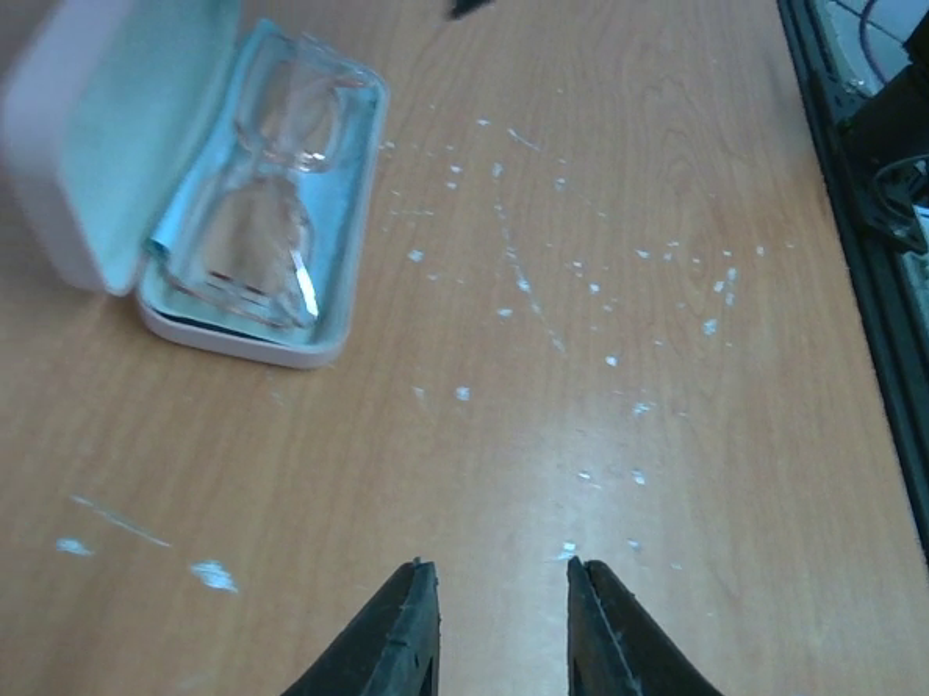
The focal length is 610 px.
How far must the arm move sideways so the gripper is aligned with the case at 190,163 in centimeters? Roughly is fine. Number only. Count left as positive.
11
The case at 190,163 relative to the end effector axis, up/down, as seen from the wrist camera in centimeters? Roughly is fine. Number only. Use signs: + is down.
-5
Along the gripper's forward direction, how far do the fingertips have left to the case at 190,163 in centimeters? Roughly is fine. Number only.
16
